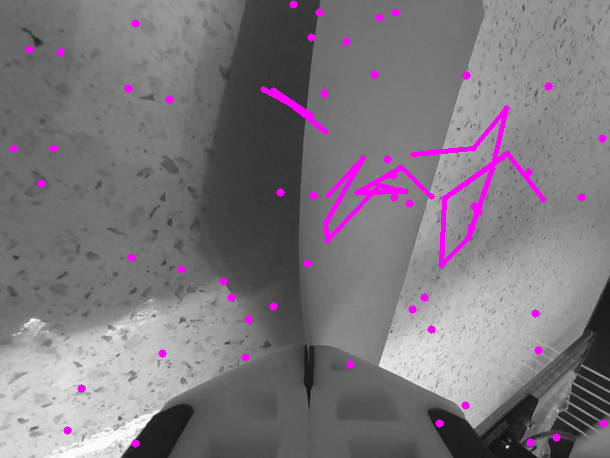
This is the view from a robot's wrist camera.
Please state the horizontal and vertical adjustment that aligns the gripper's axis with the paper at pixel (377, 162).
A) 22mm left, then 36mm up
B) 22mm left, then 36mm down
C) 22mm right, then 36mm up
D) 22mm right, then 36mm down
C) 22mm right, then 36mm up
